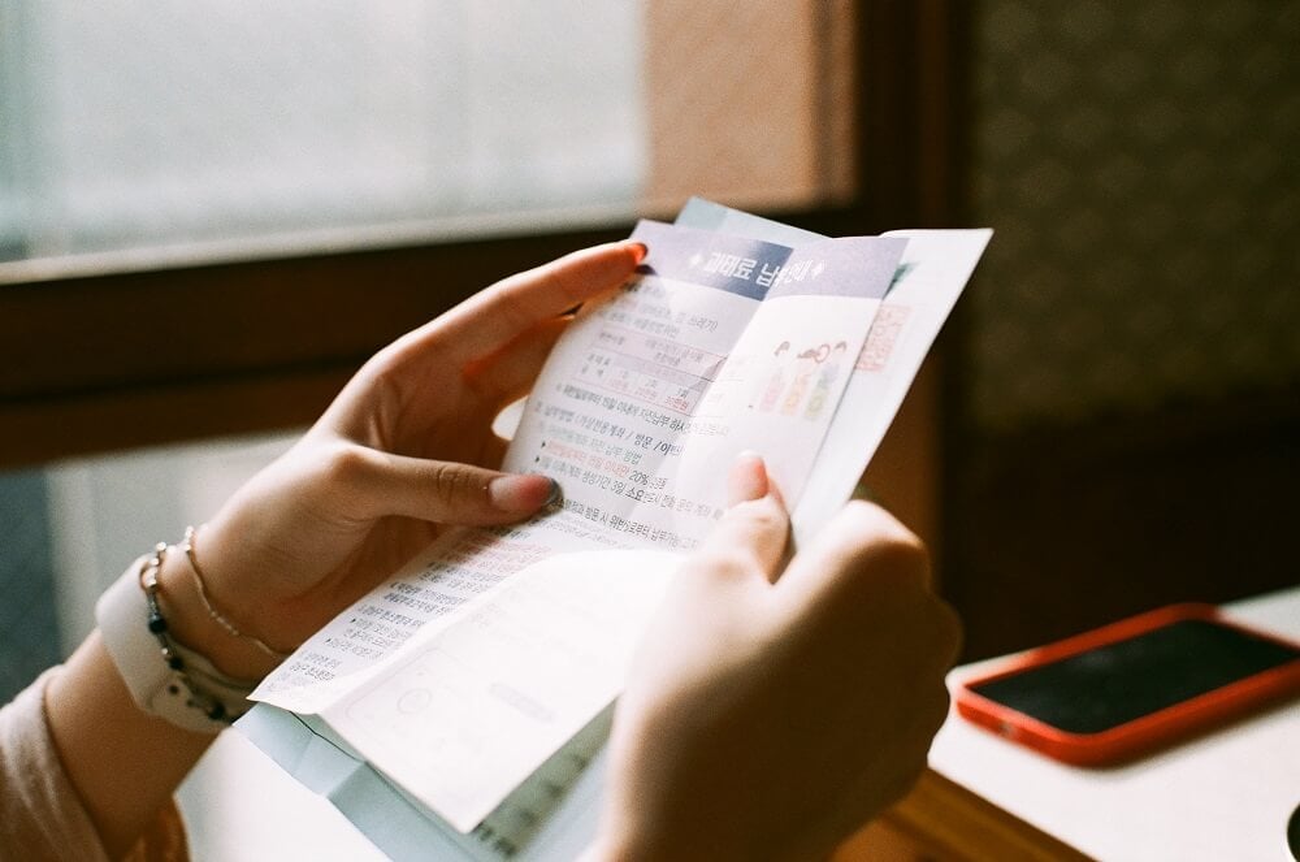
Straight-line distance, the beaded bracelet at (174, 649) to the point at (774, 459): 0.20 m.
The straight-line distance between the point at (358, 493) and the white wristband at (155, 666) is 0.09 m.
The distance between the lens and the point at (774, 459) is 0.50 m.
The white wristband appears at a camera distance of 0.59 m.
